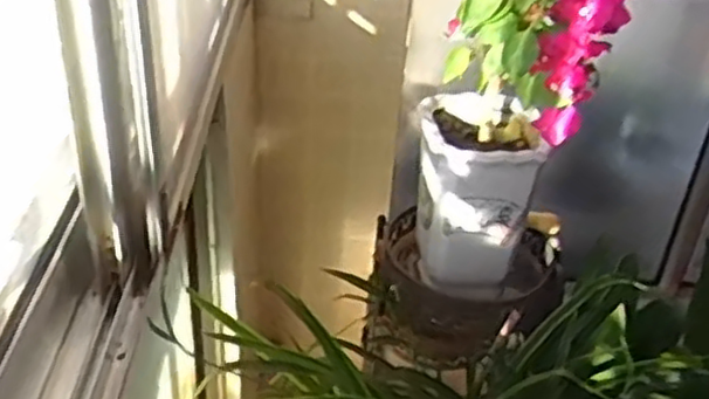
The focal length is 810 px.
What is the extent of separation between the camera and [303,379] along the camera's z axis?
3.460 ft

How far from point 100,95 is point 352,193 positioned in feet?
3.291

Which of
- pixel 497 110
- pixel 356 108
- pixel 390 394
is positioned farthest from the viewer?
pixel 356 108

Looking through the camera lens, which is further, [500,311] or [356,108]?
[356,108]

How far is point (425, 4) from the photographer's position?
1566 millimetres

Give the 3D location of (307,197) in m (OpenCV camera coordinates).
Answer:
(-0.089, -0.004, 1.522)

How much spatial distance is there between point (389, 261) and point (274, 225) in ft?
1.462

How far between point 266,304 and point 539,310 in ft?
1.290

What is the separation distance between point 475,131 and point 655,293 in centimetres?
114.7

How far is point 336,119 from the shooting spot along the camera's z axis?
144.7 centimetres

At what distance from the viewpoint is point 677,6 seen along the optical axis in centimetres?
158.7

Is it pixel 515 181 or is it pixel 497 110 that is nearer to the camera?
pixel 515 181

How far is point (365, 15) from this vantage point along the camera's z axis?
1.305 meters

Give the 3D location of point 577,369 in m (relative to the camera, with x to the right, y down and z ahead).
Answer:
(0.276, 0.210, 1.003)

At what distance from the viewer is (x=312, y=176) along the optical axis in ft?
4.924

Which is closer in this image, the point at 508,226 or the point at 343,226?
the point at 508,226

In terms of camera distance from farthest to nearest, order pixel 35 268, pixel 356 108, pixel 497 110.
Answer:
pixel 356 108
pixel 497 110
pixel 35 268

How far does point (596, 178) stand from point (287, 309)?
3.511ft

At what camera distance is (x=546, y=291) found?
115.9 centimetres

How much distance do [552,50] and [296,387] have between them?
1.743ft

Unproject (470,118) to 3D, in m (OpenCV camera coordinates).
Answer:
(0.164, -0.114, 1.133)

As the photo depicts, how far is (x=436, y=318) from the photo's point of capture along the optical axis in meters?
1.136

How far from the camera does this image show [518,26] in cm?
87.6
